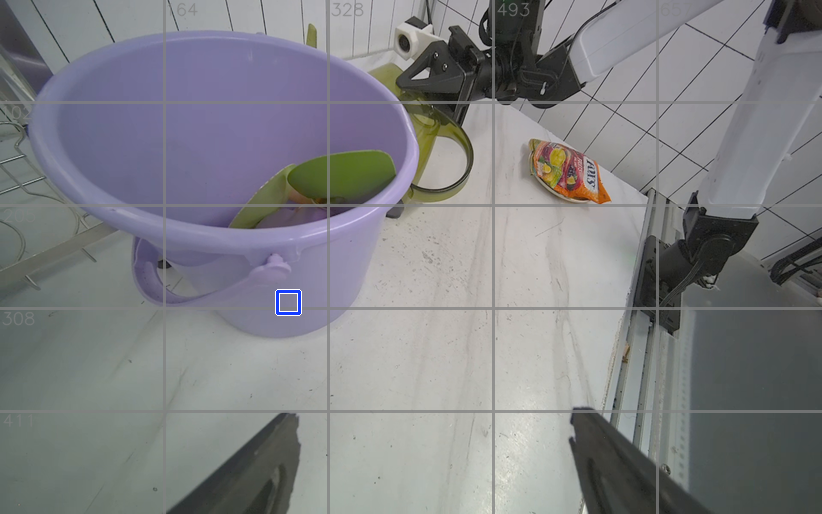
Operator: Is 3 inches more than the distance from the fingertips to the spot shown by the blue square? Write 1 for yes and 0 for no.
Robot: 0
